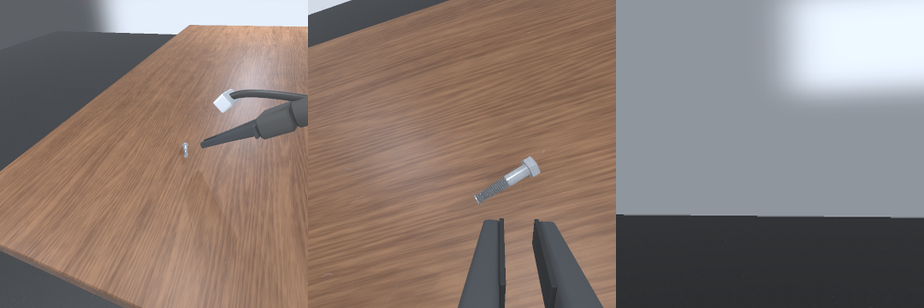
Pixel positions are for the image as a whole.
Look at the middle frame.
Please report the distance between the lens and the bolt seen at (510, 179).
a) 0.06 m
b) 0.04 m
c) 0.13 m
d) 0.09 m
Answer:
c)
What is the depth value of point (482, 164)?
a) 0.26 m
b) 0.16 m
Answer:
b)
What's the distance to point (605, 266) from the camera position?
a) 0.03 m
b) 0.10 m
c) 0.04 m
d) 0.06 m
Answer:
b)
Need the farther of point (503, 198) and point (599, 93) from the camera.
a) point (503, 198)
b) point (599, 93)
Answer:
b)
